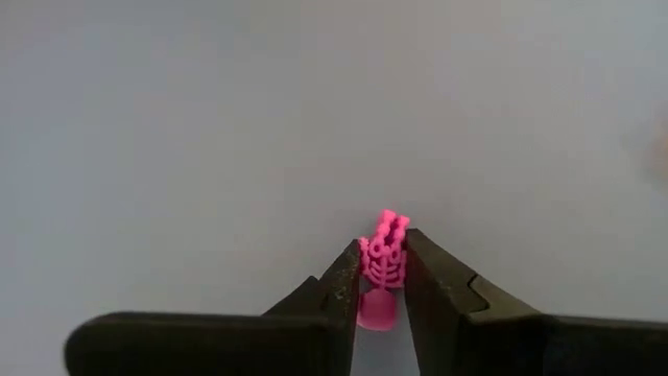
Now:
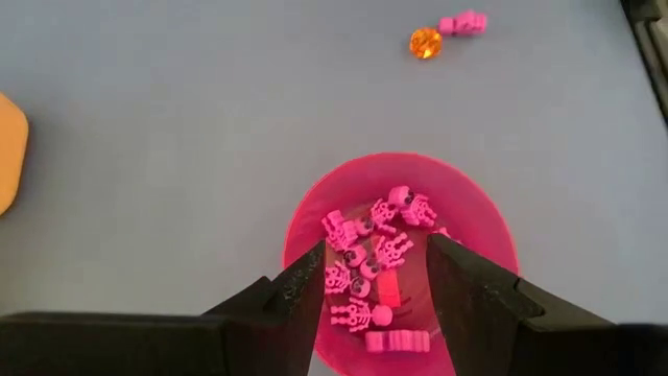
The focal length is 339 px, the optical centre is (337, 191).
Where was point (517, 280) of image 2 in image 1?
on the gripper
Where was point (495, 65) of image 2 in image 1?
out of view
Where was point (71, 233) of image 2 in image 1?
out of view
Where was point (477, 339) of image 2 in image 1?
on the gripper
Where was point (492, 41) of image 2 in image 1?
out of view
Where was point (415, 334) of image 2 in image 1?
out of view
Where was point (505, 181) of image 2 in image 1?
out of view
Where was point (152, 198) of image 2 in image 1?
out of view
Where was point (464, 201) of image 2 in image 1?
out of view
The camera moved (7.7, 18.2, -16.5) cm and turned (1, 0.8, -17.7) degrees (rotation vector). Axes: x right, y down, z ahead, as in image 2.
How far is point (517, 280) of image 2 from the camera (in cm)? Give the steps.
In image 1: it moves with the camera, so can't triangulate
Depth by eye ≈ 7.3 cm
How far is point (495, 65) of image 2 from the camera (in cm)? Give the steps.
In image 1: out of view, so can't triangulate
Depth by eye ≈ 26.2 cm
